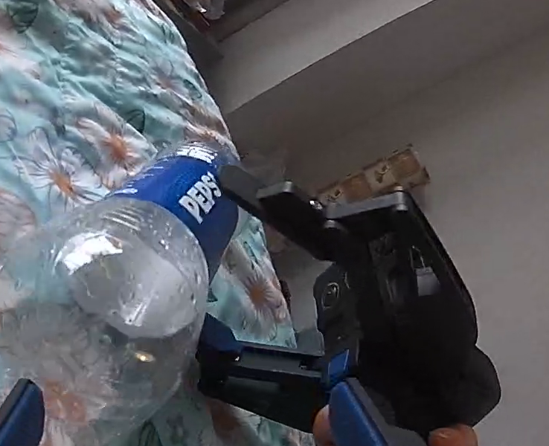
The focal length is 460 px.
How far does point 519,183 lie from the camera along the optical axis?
1.712 metres

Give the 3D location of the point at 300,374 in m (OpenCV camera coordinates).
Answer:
(0.015, 0.076, 0.225)

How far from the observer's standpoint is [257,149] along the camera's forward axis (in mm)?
1758

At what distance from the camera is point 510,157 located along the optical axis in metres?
1.733

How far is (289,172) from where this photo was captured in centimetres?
201.1

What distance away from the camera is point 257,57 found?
148.2 cm

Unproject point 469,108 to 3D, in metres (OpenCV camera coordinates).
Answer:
(0.850, -0.497, 1.809)

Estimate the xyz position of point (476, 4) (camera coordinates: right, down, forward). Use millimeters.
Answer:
(750, -778, 1389)

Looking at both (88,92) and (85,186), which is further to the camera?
(88,92)

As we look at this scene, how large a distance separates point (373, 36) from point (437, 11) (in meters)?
0.257

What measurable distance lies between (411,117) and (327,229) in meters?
1.861

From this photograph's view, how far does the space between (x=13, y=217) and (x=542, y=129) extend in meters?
2.032

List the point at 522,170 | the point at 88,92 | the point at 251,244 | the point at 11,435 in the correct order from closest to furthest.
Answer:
the point at 11,435 < the point at 88,92 < the point at 251,244 < the point at 522,170

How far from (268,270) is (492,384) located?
23.6 cm

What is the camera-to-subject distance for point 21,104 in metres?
0.202

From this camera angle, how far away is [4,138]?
179 millimetres

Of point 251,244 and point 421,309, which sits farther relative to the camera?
point 251,244

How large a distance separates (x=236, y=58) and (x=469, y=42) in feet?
3.088

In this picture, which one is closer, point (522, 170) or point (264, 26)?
point (264, 26)

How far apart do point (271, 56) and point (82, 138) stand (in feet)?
4.375

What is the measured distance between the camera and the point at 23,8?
0.779 feet

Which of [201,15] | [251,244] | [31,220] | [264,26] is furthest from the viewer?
[264,26]

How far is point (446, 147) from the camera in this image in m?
1.826
